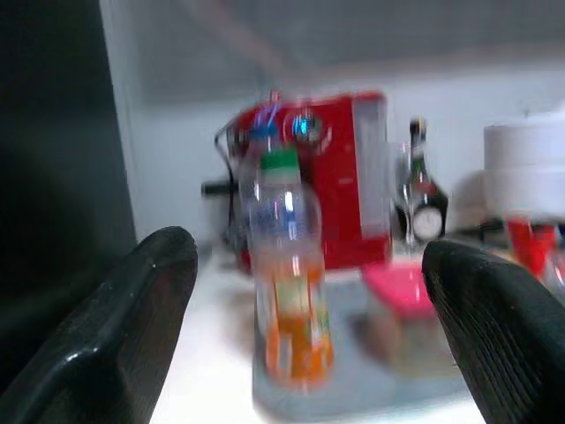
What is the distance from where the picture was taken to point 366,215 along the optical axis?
1.907 ft

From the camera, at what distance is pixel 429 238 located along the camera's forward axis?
695mm

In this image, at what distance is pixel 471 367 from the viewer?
0.250ft

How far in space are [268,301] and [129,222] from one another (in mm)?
529

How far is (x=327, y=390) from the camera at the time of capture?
0.27 meters

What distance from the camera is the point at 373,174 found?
57.9 cm

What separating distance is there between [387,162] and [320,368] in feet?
1.31

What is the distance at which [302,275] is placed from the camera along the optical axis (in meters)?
0.27

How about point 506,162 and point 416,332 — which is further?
point 506,162

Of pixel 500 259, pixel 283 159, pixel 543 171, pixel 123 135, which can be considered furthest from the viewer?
pixel 123 135

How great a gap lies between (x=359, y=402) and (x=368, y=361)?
0.05 meters

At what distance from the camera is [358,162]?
570 millimetres

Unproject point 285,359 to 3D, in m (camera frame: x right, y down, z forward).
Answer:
(0.001, 0.117, 0.283)

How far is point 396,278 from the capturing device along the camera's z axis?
323 millimetres

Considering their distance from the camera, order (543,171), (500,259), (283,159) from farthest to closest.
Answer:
1. (543,171)
2. (283,159)
3. (500,259)

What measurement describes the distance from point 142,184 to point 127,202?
8.1 cm

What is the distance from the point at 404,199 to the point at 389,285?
398 millimetres

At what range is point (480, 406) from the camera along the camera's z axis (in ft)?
0.24

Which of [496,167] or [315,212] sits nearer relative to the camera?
[315,212]

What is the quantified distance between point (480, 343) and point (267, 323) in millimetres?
233

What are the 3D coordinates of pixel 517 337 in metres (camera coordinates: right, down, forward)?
(0.040, 0.022, 0.061)

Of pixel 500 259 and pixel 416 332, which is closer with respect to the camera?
pixel 500 259

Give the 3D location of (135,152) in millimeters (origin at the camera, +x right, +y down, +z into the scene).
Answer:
(-325, -127, 787)
